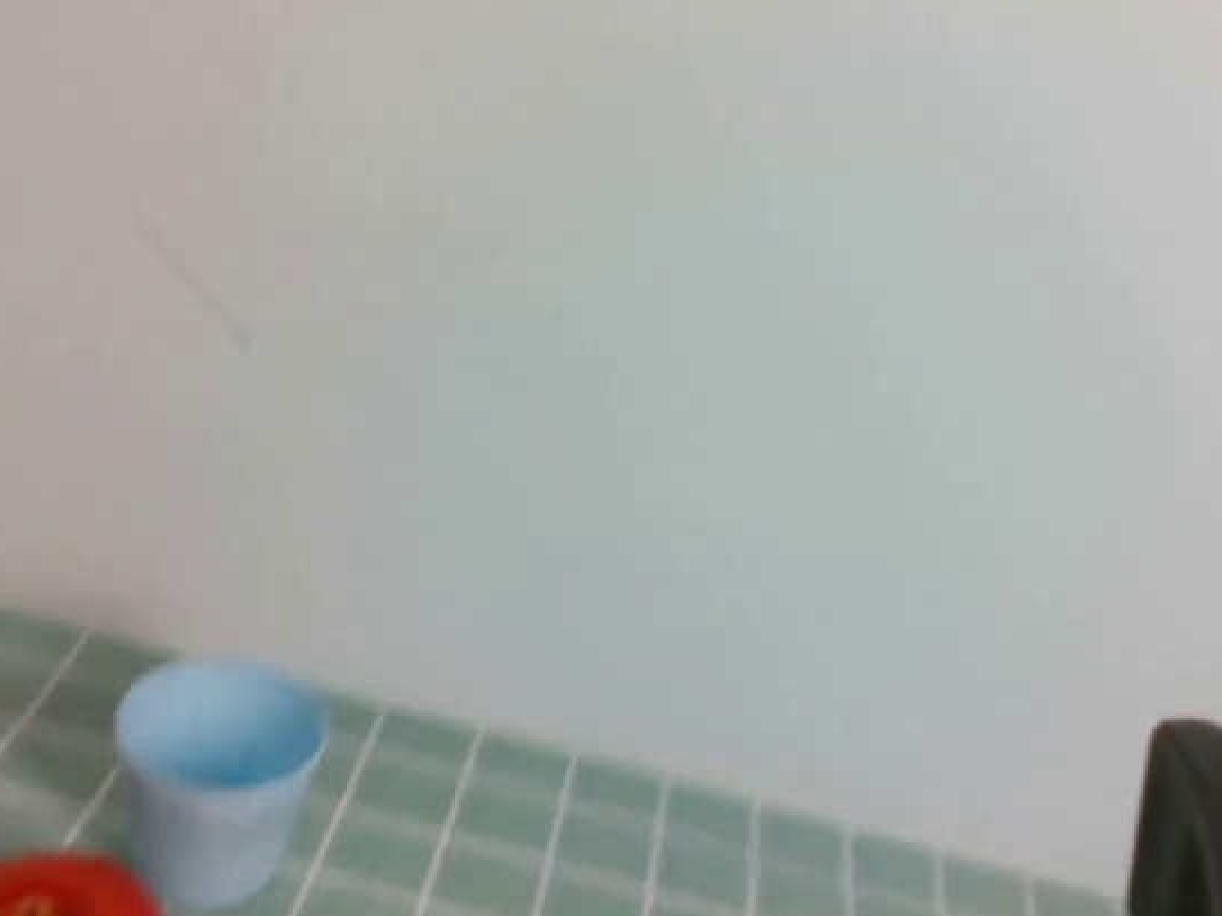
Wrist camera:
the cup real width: 2.6 inches
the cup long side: 3.8 inches
